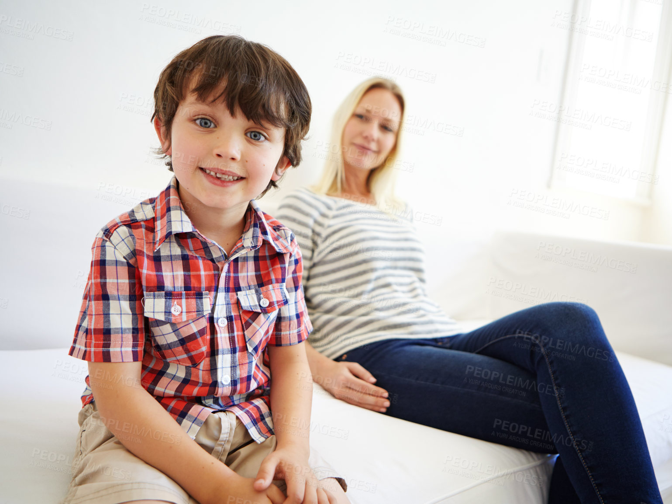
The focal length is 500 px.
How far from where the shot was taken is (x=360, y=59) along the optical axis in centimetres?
166

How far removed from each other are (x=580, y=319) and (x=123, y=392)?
784 millimetres

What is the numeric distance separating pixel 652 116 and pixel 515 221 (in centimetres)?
111

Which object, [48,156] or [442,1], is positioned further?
[442,1]

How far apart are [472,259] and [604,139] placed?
1304mm

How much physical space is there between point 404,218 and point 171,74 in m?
0.81

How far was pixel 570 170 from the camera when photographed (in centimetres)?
236

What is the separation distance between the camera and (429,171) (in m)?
1.90

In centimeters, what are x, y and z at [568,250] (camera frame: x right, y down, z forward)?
(75, 0, 158)

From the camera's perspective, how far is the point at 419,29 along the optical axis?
180 centimetres

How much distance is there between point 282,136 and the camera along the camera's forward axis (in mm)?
735

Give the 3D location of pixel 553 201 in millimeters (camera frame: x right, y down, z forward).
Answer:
(1042, -243, 2352)

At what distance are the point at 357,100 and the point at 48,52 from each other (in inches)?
29.9

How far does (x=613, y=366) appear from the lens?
84 cm

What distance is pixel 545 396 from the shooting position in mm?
876

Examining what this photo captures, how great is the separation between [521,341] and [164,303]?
676 millimetres

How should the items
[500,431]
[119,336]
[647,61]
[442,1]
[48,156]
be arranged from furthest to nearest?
[647,61] → [442,1] → [48,156] → [500,431] → [119,336]

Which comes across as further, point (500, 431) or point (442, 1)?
point (442, 1)

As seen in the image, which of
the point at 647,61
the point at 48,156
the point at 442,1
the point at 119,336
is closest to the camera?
the point at 119,336

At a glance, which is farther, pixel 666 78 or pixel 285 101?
pixel 666 78

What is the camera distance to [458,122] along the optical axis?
195 cm

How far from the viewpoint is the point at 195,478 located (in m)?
0.59

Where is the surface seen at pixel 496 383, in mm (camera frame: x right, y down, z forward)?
(311, 254, 954)
